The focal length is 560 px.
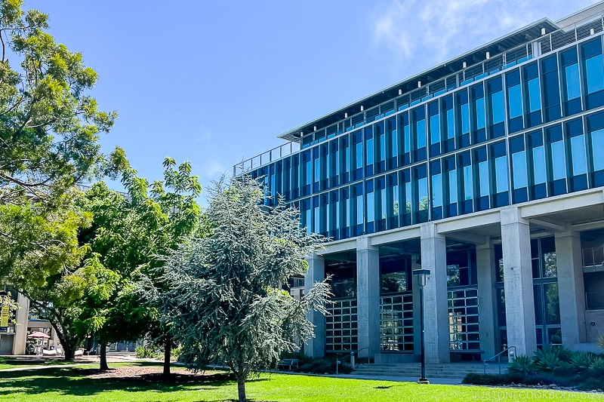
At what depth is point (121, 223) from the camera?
2612 centimetres

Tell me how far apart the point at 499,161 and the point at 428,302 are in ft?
29.2

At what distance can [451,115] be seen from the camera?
32.8 meters

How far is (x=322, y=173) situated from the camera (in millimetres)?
41438

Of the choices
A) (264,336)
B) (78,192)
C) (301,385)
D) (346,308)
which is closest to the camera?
(264,336)

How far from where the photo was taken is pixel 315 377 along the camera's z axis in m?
27.1

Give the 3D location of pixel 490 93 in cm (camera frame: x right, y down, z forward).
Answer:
(1042, -593, 3080)

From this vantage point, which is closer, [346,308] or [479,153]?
[479,153]

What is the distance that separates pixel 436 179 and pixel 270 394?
18.7 meters

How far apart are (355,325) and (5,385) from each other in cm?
2673

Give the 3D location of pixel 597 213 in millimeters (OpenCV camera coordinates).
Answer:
(15076, 616, 28391)

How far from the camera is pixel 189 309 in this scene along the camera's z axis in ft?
52.3

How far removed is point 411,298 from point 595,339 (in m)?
13.3

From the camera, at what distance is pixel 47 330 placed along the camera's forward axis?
77.2 metres

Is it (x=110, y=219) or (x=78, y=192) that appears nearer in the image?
(x=78, y=192)

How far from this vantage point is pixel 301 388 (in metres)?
21.0

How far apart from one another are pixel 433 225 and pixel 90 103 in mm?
21000

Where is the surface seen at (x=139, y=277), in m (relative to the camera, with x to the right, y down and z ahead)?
(-6.92, 3.28, 23.69)

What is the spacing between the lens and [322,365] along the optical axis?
3225 centimetres

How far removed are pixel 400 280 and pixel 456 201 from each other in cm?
1146

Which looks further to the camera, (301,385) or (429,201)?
(429,201)

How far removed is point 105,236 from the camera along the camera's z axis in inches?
1005

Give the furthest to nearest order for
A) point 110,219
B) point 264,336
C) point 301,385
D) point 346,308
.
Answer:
point 346,308 > point 110,219 > point 301,385 > point 264,336
